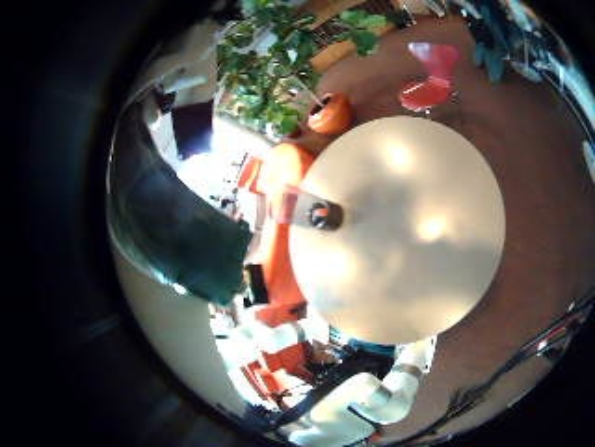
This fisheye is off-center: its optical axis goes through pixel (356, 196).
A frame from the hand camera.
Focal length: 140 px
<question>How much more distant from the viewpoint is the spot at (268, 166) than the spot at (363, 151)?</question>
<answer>160.5 cm</answer>
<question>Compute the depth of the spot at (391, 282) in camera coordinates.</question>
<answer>36.9 cm</answer>
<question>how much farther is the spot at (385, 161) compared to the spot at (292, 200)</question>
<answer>14.6 cm</answer>
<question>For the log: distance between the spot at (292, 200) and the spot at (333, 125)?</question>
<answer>155.4 cm</answer>
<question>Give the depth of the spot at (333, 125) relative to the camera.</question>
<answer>162.6 cm</answer>
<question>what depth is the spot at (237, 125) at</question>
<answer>193.4 cm</answer>
